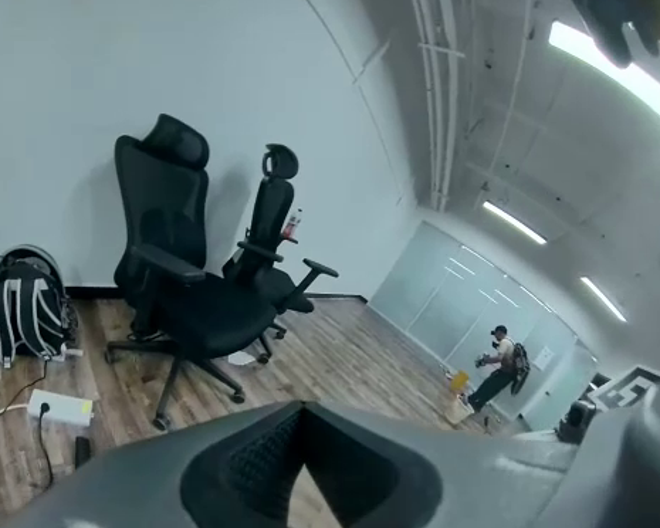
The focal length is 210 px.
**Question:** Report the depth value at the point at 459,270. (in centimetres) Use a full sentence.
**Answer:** The point at 459,270 is at a depth of 445.5 centimetres.

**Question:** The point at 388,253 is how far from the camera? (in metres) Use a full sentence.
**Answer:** Along the camera's viewing axis, the point at 388,253 is 4.676 metres out.

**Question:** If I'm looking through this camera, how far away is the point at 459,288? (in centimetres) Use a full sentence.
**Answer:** The camera is separated from the point at 459,288 by 437.5 centimetres.

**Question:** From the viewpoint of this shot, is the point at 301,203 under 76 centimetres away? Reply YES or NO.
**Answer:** NO

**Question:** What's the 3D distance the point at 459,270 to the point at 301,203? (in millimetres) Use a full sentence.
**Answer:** The vector from the point at 459,270 to the point at 301,203 has a length of 4052 millimetres.

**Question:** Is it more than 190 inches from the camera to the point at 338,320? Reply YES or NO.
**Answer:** NO

